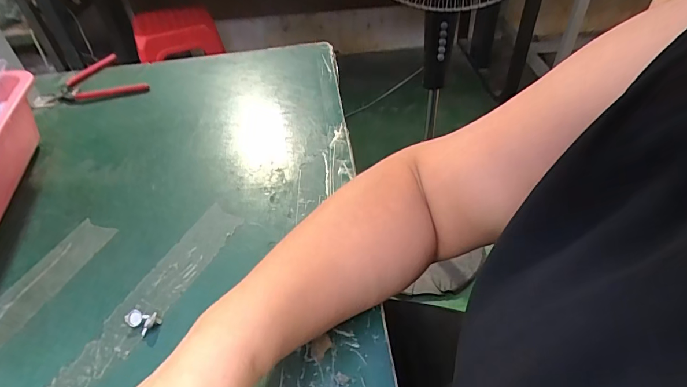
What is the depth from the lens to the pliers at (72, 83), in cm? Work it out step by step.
Edges: (32, 106), (150, 85)
Physical size parallel to the image plane ≈ 17.8 cm
Apparent size = sqrt((150 - 32)^2 + (106 - 85)^2) = 120 px
Focal length ≈ 410 px
Depth = focal length * physical size / apparent size = 410 * 17.8 / 120 = 60.8 cm
